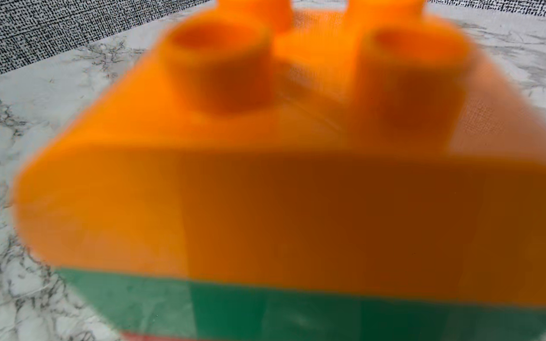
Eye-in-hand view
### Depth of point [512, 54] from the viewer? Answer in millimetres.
264 mm, roughly.

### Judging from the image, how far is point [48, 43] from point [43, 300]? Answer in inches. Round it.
It comes to 17 in.

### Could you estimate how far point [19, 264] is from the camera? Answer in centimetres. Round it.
Approximately 17 cm.

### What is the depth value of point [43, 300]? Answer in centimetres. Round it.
15 cm or so.

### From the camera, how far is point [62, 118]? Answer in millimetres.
289 mm, roughly.

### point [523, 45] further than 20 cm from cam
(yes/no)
yes

